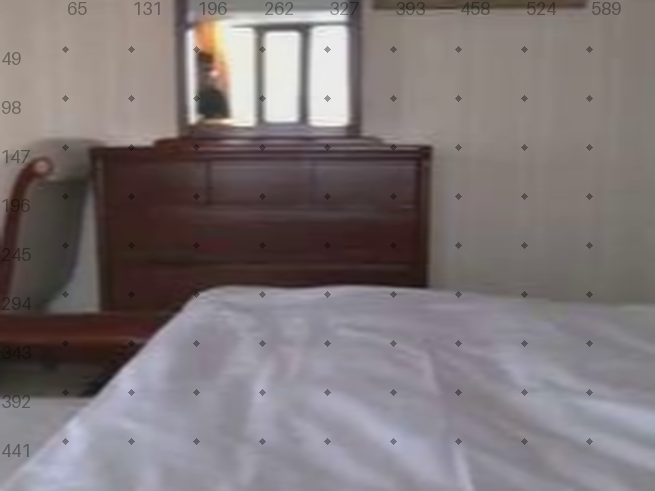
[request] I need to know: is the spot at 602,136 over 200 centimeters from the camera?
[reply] Yes.
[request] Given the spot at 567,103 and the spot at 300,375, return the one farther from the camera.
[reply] spot at 567,103
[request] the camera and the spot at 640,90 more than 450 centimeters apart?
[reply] No.
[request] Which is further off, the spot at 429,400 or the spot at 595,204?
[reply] spot at 595,204
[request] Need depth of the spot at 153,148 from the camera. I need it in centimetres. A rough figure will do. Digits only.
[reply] 312
